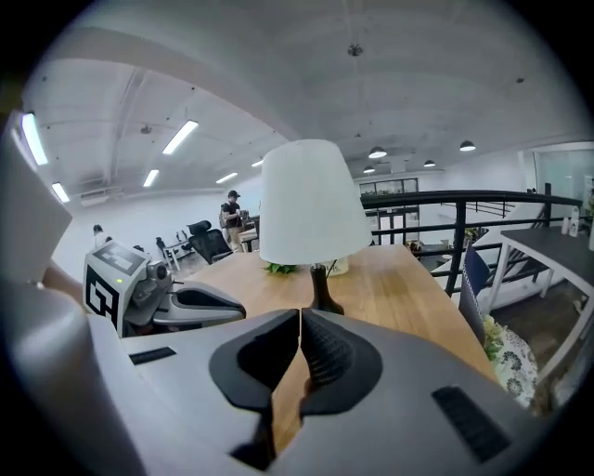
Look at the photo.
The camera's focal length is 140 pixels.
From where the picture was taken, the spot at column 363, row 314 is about 12 inches away.
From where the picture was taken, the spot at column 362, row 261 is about 23 inches away.
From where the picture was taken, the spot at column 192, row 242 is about 57 inches away.
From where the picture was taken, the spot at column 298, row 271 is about 24 inches away.
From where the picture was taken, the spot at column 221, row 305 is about 6 inches away.
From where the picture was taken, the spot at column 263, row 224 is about 9 inches away.
